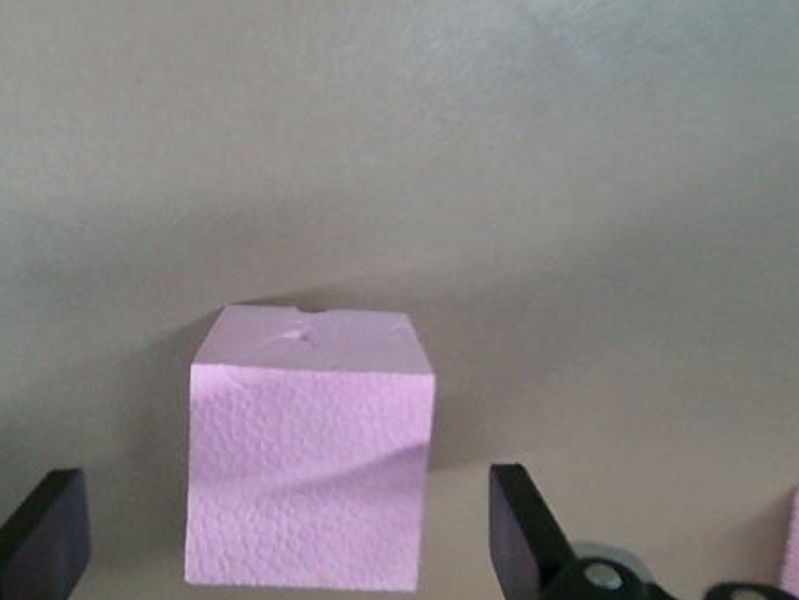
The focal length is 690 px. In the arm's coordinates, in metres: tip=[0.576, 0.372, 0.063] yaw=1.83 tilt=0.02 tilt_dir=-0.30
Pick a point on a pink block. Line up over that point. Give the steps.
Pink block: at (309, 405)
Where the gripper would land: (291, 466)
Error right in the picture: about 0.005 m
Error up in the picture: about 0.016 m
Picture right, in the arm's axes = (cos(yaw), sin(yaw)) = (cos(1.83), sin(1.83)) = (-0.256, 0.967)
Picture up, in the arm's axes = (-sin(yaw), cos(yaw)) = (-0.967, -0.256)
Move = error right * picture right + error up * picture up = 0.005 * (-0.256, 0.967) + 0.016 * (-0.967, -0.256) = (-0.017, 0.001) m
New position = tip + move = (0.576, 0.372) + (-0.017, 0.001) = (0.559, 0.373) m
Distance to move = sqrt((-0.017)^2 + 0.001^2) = 0.017 m
Lined up already (within 0.02 m)? 0.017 < 0.02, so yes
